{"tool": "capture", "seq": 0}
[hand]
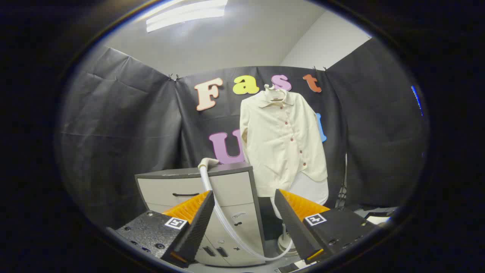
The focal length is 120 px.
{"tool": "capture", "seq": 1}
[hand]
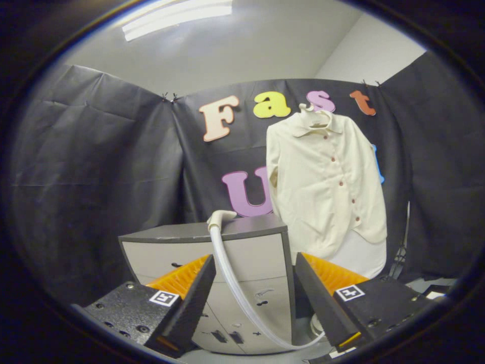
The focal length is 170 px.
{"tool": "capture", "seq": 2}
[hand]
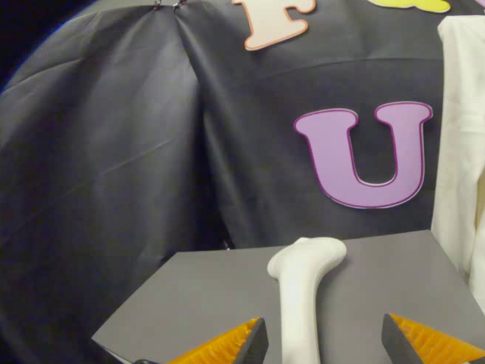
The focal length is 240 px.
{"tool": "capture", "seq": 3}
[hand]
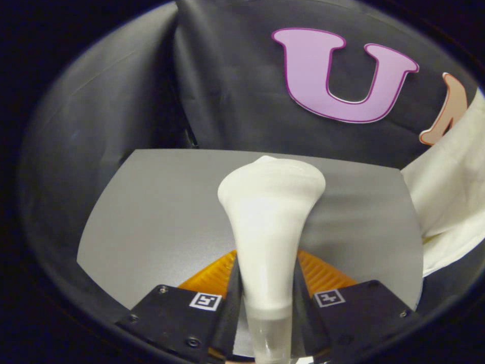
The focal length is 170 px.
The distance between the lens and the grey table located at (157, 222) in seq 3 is 23.7 centimetres.
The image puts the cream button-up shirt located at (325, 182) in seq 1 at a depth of 50.0 centimetres.
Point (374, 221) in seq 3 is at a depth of 17.8 centimetres.
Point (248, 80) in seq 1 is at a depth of 200.1 centimetres.
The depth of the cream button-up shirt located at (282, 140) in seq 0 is 58.3 centimetres.
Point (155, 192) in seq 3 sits 27.9 centimetres from the camera.
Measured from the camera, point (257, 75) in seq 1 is 203.3 centimetres away.
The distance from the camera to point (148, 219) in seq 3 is 24.3 centimetres.
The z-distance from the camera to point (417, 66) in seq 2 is 39.1 centimetres.
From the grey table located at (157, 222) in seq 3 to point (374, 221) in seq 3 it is 33.1 centimetres.
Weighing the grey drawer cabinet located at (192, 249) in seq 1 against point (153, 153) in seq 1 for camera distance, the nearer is the grey drawer cabinet located at (192, 249) in seq 1.
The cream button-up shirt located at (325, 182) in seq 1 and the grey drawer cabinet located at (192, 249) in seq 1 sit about 46.4 centimetres from each other.
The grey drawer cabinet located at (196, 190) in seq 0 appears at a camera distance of 38.7 centimetres.
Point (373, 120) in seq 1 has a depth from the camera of 88.7 centimetres.
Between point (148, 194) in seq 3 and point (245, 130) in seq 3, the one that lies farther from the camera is point (245, 130) in seq 3.
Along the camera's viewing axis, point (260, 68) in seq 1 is 205.8 centimetres out.
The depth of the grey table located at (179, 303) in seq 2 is 29.6 centimetres.
